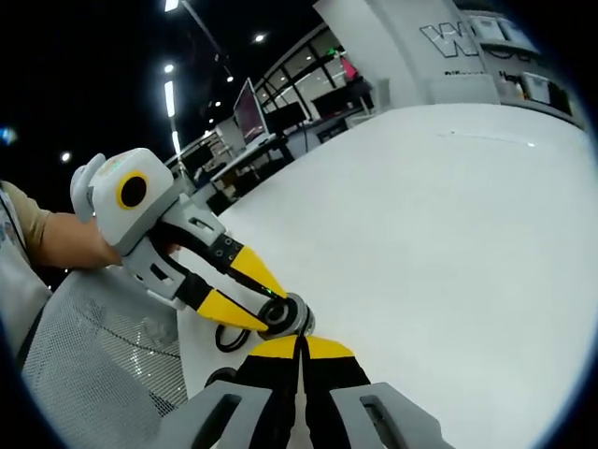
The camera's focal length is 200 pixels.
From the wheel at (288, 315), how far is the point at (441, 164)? Approximately 28.0 cm.
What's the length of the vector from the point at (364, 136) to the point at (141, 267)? Approximately 61.4 cm.
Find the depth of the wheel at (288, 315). Approximately 12.8 cm.
